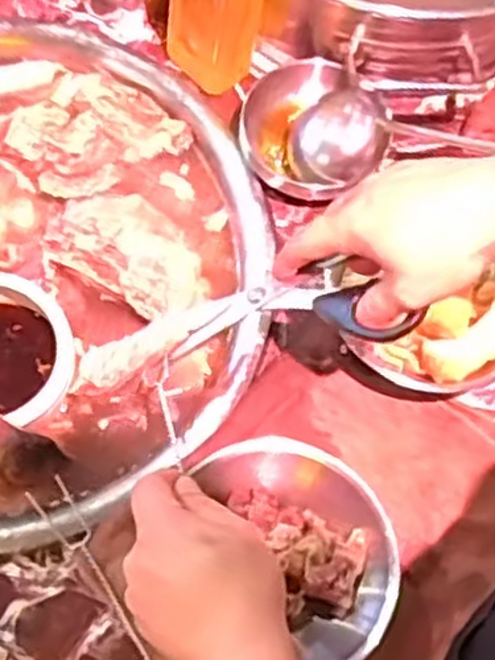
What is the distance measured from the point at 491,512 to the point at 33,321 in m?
0.36

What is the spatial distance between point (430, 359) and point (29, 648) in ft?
1.09

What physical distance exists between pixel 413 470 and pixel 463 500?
0.04 metres

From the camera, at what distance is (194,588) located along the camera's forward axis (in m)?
0.42

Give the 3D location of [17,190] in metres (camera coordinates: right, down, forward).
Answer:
(-0.187, -0.112, 0.678)

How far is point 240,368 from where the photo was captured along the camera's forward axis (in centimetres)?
61.8

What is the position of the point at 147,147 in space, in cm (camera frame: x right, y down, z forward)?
(-8.3, -14.8, 69.4)

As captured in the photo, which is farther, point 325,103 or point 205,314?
point 325,103

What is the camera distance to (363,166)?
2.141 feet

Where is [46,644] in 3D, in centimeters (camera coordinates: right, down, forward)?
(-13.2, 20.8, 53.7)

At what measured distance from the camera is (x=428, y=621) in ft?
1.87

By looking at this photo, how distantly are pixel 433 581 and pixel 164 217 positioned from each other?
0.34m

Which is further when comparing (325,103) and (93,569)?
(325,103)

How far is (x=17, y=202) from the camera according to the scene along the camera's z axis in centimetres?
67.8

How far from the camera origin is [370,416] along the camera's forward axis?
0.61 metres

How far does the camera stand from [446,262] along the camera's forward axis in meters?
0.47

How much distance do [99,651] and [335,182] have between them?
0.38 meters

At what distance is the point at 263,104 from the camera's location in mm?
697

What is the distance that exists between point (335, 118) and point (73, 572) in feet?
1.26

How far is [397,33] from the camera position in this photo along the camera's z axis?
2.146 ft
